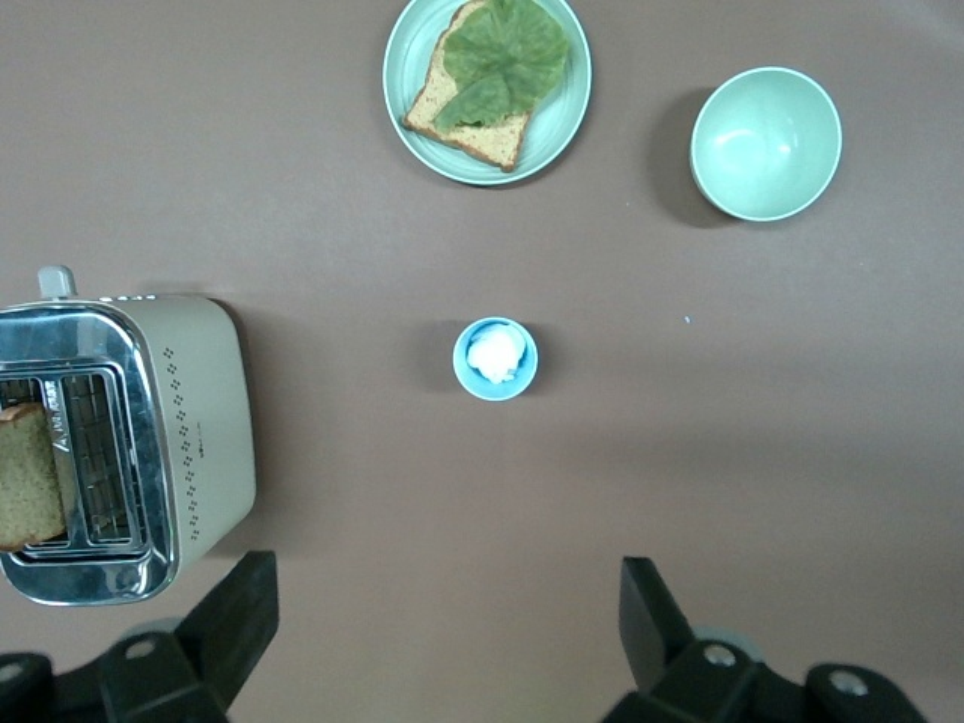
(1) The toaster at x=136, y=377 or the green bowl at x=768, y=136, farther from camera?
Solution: That would be the green bowl.
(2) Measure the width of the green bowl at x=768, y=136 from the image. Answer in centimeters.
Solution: Looks like 13.0 centimeters.
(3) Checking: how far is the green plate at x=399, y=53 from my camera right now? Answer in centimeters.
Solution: I'd say 56.4 centimeters.
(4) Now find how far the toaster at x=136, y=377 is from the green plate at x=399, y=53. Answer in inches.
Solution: Straight line: 15.1 inches.
